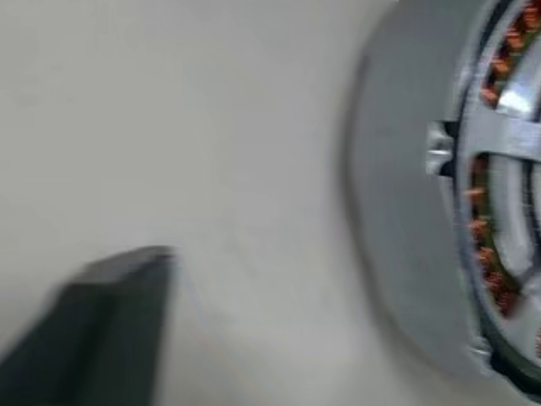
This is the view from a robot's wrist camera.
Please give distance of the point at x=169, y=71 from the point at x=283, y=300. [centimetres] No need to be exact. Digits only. 5
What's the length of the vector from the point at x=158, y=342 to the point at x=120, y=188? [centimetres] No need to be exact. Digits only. 3
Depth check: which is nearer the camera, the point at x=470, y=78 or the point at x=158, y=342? point at x=158, y=342
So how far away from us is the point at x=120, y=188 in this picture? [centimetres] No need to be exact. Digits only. 11
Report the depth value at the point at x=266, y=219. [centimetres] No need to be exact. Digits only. 13
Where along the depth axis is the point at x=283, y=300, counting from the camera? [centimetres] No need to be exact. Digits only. 13
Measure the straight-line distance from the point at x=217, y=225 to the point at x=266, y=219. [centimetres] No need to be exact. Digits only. 1
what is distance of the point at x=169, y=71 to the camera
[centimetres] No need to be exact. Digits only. 11
